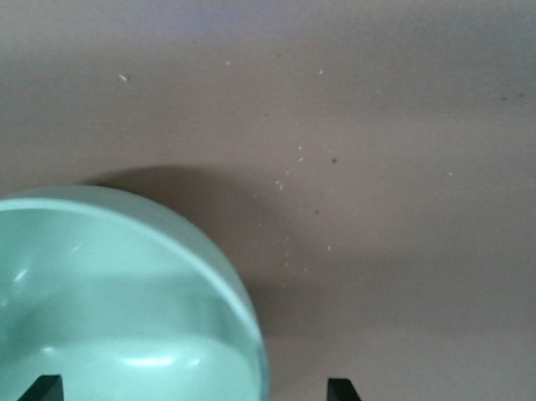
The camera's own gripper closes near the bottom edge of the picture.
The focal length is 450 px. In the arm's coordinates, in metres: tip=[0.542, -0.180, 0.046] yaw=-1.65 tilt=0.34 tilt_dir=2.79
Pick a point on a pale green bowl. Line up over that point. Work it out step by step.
Pale green bowl: pixel (90, 286)
Where the gripper would land: (210, 326)
Error right in the picture ≈ -0.056 m
Error up in the picture ≈ 0.013 m
Picture right, in the arm's axes = (cos(yaw), sin(yaw)) = (cos(-1.65), sin(-1.65)) = (-0.079, -0.997)
Picture up, in the arm's axes = (-sin(yaw), cos(yaw)) = (0.997, -0.079)
Move = error right · picture right + error up · picture up = -0.056 · (-0.079, -0.997) + 0.013 · (0.997, -0.079) = (0.017, 0.055) m
Goal = tip + move = (0.542, -0.180) + (0.017, 0.055) = (0.559, -0.125) m
Length of the move = √(0.017² + 0.055²) = 0.058 m
Lined up before moving (within 0.02 m)? 0.058 ≥ 0.02, so no
